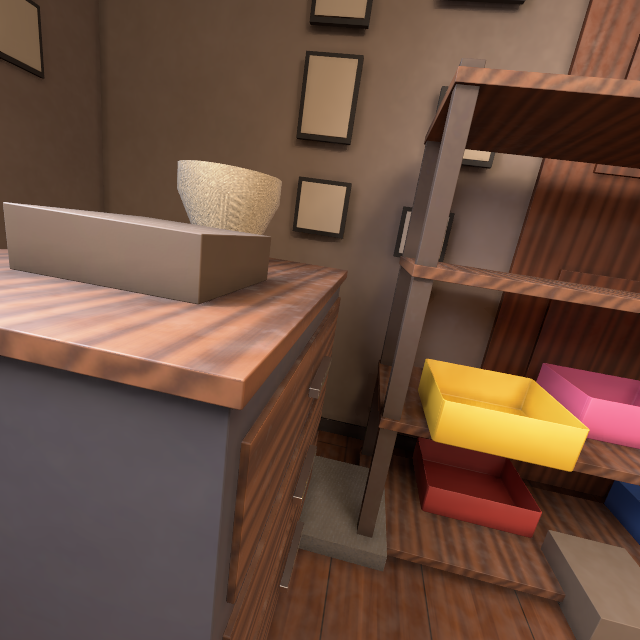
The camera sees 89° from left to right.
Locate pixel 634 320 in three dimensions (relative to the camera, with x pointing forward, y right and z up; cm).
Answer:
(125.0, 121.7, -0.2)

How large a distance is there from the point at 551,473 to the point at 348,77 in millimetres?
1877

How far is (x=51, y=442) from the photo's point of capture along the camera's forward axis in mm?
290

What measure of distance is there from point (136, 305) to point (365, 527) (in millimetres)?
992

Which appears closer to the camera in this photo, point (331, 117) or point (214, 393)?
point (214, 393)

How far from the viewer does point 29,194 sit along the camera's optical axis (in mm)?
1210

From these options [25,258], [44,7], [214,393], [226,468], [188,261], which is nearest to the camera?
[214,393]

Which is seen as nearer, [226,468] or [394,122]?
[226,468]

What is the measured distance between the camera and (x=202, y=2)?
4.179 feet

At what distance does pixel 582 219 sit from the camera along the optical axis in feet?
3.977

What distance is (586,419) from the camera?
946mm

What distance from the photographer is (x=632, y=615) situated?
2.715ft

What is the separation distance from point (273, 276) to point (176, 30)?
52.45 inches

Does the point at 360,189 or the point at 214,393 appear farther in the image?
the point at 360,189

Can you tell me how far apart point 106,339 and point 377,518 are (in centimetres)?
111.6

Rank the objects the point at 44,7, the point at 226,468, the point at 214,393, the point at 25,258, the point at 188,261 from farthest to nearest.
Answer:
1. the point at 44,7
2. the point at 25,258
3. the point at 188,261
4. the point at 226,468
5. the point at 214,393

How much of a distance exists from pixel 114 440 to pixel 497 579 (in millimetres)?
1188

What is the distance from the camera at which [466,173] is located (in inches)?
49.67

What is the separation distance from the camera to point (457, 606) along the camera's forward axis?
35.86 inches

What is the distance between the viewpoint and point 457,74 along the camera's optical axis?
686mm

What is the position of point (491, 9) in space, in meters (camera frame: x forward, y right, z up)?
(1.131, 0.600, 1.087)

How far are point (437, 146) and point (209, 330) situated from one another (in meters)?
1.102

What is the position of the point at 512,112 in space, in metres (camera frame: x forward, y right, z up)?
(0.791, 0.471, 0.508)
